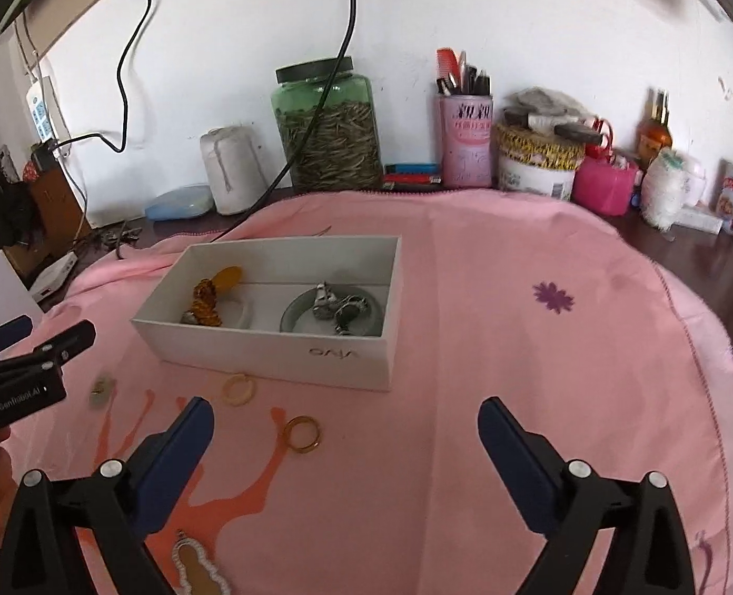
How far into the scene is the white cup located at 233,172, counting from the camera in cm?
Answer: 36.8 cm.
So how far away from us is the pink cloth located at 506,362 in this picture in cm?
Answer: 18.7 cm.
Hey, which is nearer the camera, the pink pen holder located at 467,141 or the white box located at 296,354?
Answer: The white box.
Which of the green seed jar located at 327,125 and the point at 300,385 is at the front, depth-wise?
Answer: The point at 300,385.
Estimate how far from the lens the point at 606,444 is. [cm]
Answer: 13.3 cm.
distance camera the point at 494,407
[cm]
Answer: 9.6 cm.
